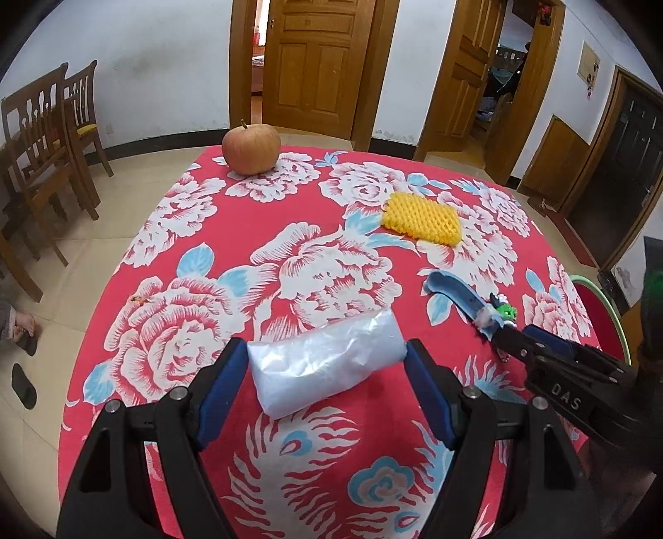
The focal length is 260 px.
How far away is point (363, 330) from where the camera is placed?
4.67 inches

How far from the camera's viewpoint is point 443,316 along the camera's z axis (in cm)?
18.5

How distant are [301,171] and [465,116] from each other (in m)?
2.424

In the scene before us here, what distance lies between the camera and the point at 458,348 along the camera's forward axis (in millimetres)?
167

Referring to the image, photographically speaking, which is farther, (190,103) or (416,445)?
(190,103)

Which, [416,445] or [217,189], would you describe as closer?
[416,445]

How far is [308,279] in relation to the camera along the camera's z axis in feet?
0.632

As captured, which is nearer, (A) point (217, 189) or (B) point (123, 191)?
(A) point (217, 189)

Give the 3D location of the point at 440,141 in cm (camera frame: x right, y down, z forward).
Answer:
(99.4, -119.4, 190.6)

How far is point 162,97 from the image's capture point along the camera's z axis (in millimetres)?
1146

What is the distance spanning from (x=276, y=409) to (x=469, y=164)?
253.7 centimetres

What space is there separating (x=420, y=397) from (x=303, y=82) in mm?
2067

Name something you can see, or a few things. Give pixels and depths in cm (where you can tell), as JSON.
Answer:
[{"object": "apple", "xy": [252, 148], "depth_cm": 24.7}, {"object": "torn blue plastic strip", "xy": [460, 297], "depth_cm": 19.0}, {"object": "crumpled clear plastic bag", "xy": [327, 363]}, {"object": "red floral tablecloth", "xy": [315, 199], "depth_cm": 26.2}, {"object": "yellow foam fruit net", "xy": [423, 220]}]

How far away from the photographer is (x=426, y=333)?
173 mm

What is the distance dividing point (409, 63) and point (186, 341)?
1790 mm

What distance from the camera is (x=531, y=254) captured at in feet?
0.870

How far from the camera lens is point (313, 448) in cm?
11.6

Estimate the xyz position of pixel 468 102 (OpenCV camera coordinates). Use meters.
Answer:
(1.276, -1.581, 1.683)
